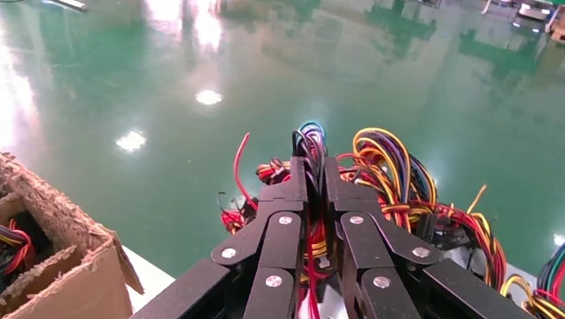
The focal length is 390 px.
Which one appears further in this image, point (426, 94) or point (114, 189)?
point (426, 94)

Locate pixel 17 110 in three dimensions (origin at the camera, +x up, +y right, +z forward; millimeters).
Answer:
(217, -1186, 1752)

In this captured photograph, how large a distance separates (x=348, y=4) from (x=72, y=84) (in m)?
2.466

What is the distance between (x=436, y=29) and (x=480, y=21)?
0.668 m

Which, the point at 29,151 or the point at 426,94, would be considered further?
the point at 426,94

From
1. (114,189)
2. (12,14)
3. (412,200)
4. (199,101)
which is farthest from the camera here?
(12,14)

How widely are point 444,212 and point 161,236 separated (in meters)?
1.122

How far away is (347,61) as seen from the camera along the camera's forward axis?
8.341 ft

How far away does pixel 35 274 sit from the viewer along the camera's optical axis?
1.179ft

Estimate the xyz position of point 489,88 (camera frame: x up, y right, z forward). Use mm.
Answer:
(449, 1311, 2442)

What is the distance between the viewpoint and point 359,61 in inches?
100.78

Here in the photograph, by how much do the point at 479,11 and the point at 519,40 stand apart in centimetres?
70.3

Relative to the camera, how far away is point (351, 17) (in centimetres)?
322.1

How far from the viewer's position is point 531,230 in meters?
1.490

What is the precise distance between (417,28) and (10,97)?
9.331 feet

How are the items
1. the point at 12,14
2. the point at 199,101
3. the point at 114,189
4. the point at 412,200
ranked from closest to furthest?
the point at 412,200, the point at 114,189, the point at 199,101, the point at 12,14

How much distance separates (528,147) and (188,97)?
68.92 inches

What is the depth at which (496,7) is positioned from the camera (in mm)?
3942

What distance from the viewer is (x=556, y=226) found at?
1521mm

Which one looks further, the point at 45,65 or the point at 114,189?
the point at 45,65

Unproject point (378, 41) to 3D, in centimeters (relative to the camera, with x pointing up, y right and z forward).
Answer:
(87.4, 70.6, 287.9)

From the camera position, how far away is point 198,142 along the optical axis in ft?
5.627

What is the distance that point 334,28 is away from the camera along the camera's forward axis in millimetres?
2985
